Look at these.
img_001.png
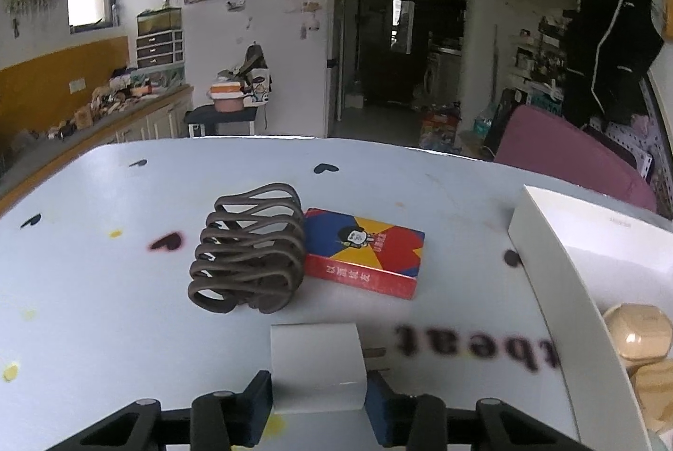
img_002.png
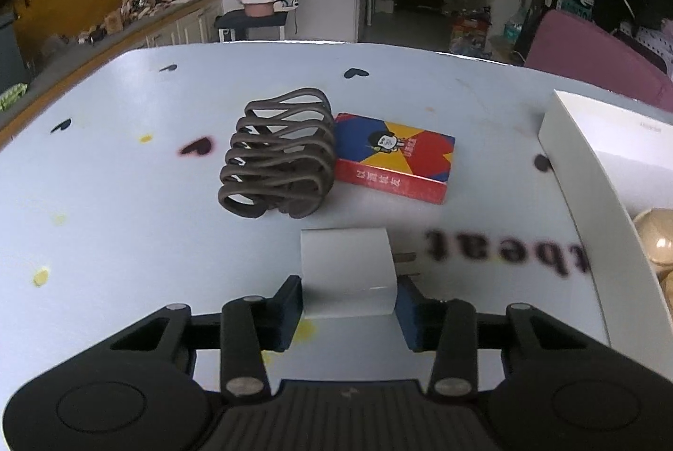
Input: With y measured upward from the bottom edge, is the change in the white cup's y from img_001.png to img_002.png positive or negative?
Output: positive
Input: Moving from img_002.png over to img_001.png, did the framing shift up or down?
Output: up
